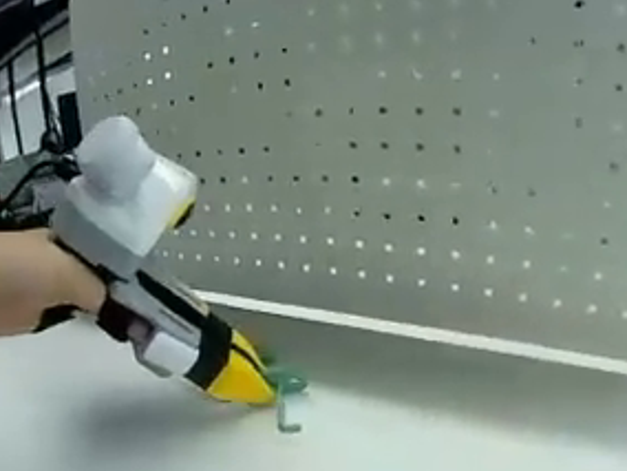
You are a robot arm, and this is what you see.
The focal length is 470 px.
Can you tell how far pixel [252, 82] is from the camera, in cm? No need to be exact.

The camera is 36 cm from pixel [252, 82].

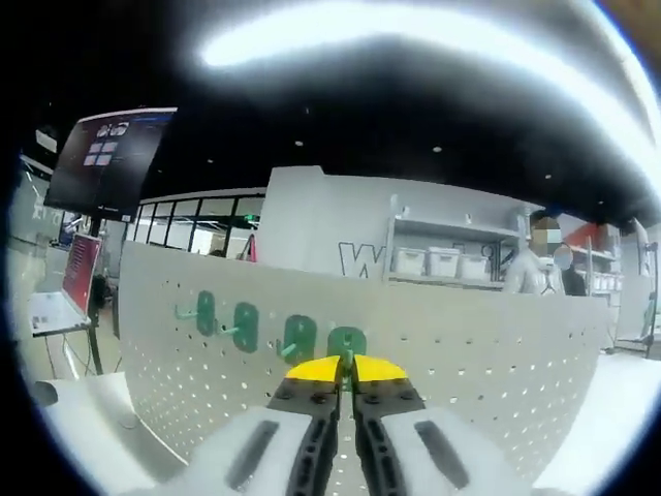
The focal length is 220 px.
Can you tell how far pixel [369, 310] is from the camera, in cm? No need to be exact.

The camera is 15 cm from pixel [369, 310].

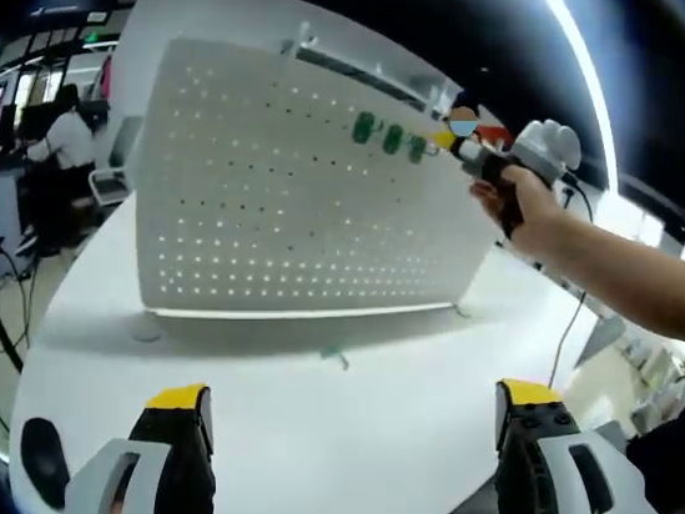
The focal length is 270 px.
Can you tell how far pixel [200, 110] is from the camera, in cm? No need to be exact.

The camera is 23 cm from pixel [200, 110].

